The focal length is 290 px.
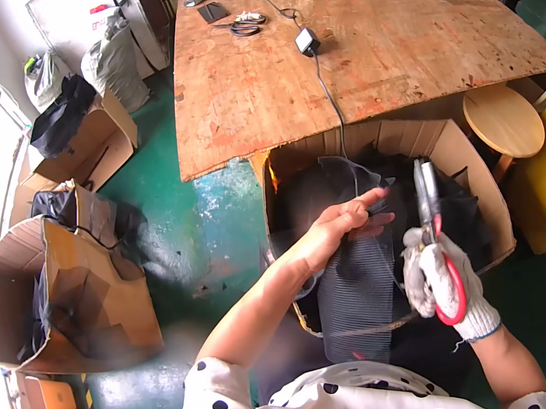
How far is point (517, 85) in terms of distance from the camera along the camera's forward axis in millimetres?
817

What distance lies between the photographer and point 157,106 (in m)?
1.857

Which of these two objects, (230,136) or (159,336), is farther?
(159,336)

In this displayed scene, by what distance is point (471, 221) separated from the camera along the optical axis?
49.9 cm

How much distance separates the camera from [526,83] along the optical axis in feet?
2.659

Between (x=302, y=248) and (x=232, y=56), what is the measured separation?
57.8 centimetres

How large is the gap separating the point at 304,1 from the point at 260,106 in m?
0.504

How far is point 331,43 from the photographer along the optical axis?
2.090ft

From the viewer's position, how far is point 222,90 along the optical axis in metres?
0.632

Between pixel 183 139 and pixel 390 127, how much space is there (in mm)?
517

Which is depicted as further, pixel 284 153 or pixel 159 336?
pixel 159 336

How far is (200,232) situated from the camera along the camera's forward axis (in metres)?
1.354

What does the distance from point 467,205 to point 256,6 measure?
2.855 ft

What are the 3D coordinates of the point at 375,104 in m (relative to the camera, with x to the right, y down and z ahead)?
(0.201, -0.201, 0.530)

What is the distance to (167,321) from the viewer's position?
1185mm

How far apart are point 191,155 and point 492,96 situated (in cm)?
82.8

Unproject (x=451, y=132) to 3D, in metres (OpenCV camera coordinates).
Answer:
(0.469, -0.192, 0.648)

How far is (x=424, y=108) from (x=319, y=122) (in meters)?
0.590

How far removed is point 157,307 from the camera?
4.010 feet

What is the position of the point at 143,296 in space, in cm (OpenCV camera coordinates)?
(-58.5, 40.2, 115.0)
